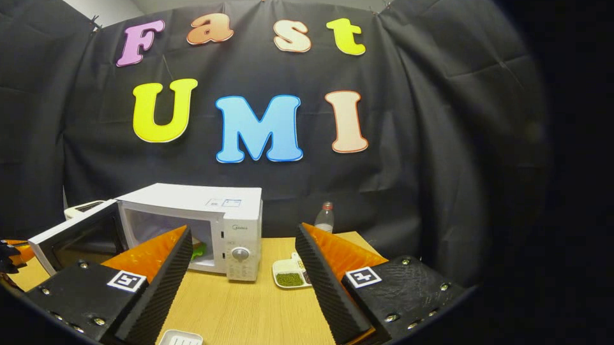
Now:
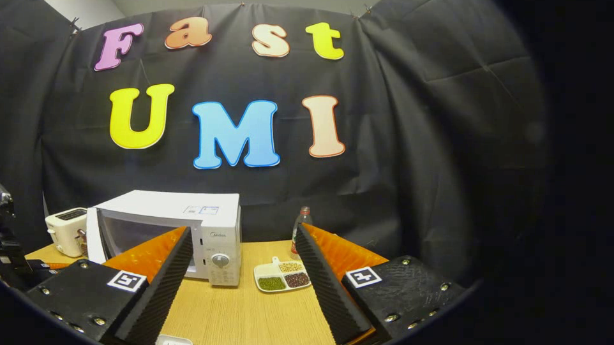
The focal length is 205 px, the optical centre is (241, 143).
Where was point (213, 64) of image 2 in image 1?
[235, 59]
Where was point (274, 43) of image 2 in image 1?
[295, 38]
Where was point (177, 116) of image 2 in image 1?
[200, 110]
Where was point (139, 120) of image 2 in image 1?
[162, 114]
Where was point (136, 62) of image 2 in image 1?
[158, 57]
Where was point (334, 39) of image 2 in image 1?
[355, 35]
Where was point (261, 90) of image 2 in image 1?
[284, 85]
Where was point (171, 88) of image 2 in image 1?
[194, 83]
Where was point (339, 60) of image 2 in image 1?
[361, 55]
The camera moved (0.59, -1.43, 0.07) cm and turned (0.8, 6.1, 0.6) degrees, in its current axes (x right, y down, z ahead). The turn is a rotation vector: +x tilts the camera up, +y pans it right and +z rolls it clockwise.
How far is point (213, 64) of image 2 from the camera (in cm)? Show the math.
In image 1: (235, 59)
Lens distortion: too large to triangulate
Depth by eye ~ 87.5 cm
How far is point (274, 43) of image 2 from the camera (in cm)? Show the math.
In image 1: (295, 38)
Lens distortion: too large to triangulate
Depth by eye ~ 89.3 cm
